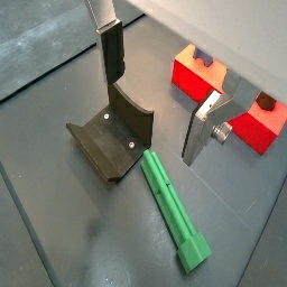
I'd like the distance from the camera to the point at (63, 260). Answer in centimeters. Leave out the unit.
25.2
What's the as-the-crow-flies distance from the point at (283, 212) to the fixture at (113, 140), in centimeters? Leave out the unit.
29.5
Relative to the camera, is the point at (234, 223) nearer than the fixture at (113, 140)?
Yes
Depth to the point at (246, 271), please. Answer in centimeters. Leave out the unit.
24.3
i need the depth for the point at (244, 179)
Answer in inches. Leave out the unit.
12.4
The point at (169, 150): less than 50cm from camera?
Yes
